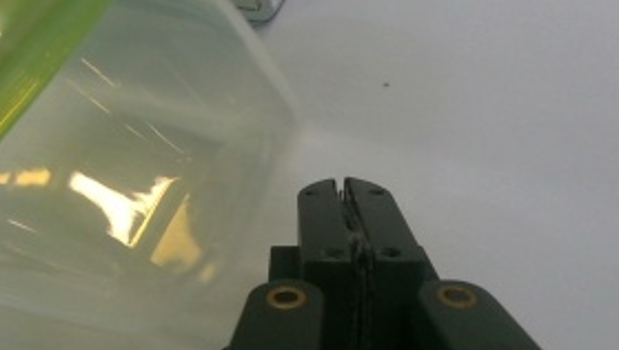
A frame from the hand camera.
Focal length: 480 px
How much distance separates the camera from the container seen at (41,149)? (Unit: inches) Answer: 6.7in
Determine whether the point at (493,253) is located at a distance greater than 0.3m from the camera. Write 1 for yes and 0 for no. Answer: 0
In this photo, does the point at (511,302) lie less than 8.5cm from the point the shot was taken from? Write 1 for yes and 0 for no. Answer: 0
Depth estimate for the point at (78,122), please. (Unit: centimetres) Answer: 17.4cm
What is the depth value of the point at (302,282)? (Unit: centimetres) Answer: 7.7cm
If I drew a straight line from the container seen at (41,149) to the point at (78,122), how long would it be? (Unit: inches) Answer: 0.6in
